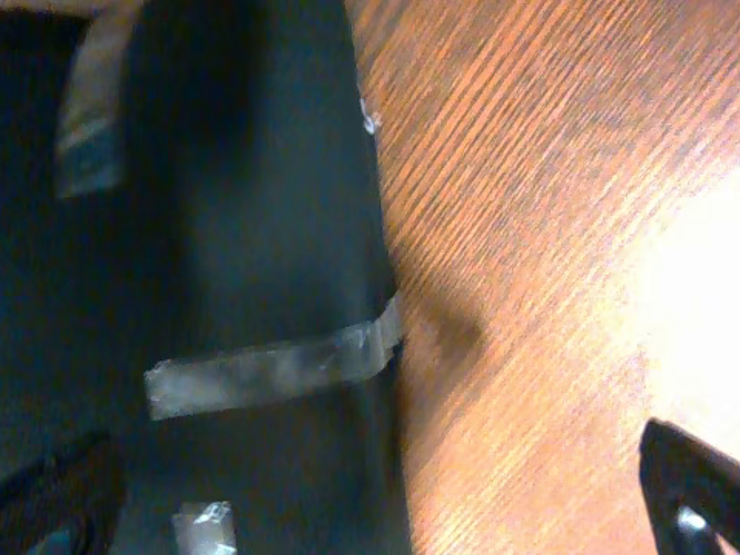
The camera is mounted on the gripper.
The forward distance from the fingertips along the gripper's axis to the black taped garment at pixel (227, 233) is 0.057 m.
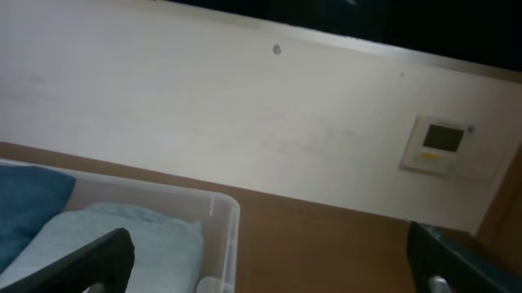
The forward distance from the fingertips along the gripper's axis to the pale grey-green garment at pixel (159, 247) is 0.112 m.
